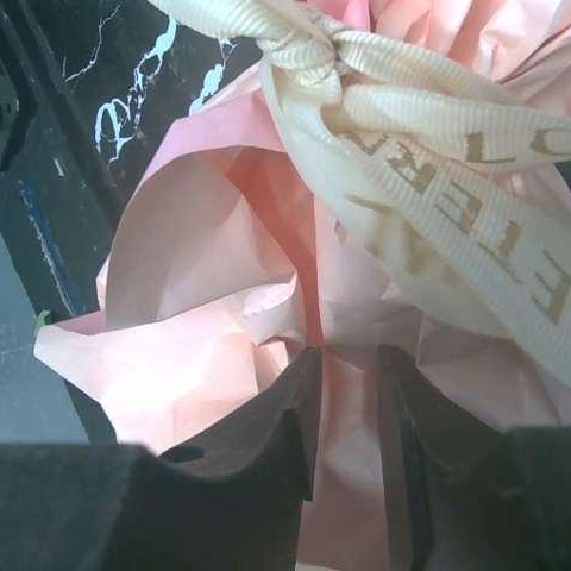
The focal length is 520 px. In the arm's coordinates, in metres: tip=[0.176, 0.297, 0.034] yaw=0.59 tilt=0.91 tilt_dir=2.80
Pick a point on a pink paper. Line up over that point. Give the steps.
Pink paper: pixel (244, 280)
Where the gripper would land: (349, 357)
Offset right in the picture: about -0.016 m
Offset up in the picture: about 0.024 m
Picture right, in the arm's axes = (cos(yaw), sin(yaw)) = (cos(0.59), sin(0.59)) = (0.831, 0.556)
Picture up, in the arm's axes = (-sin(yaw), cos(yaw)) = (-0.556, 0.831)
Move = offset right * picture right + offset up * picture up = -0.016 * (0.831, 0.556) + 0.024 * (-0.556, 0.831) = (-0.027, 0.011) m
Goal = tip + move = (0.176, 0.297) + (-0.027, 0.011) = (0.149, 0.308) m
Distance to move = sqrt((-0.027)^2 + 0.011^2) = 0.029 m
Lined up before moving (within 0.02 m)? 0.029 >= 0.02, so no
